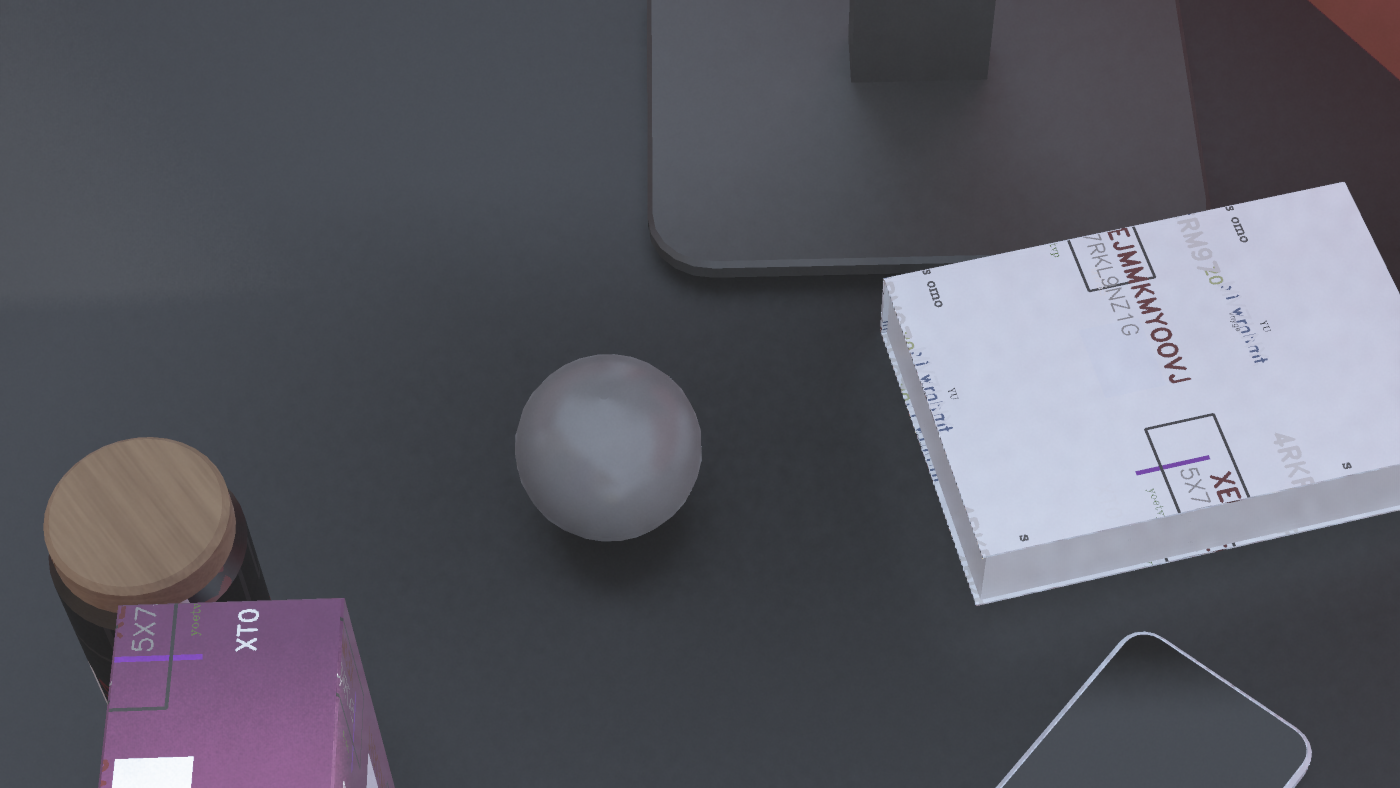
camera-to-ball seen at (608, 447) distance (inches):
35.6
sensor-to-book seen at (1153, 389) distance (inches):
37.2
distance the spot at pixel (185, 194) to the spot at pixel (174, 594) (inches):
11.7
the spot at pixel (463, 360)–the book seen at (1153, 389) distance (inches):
10.2
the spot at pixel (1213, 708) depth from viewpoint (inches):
35.5
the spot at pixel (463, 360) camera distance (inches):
39.4
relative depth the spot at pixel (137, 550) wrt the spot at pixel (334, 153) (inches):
-10.6
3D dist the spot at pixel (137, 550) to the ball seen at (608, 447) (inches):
7.1
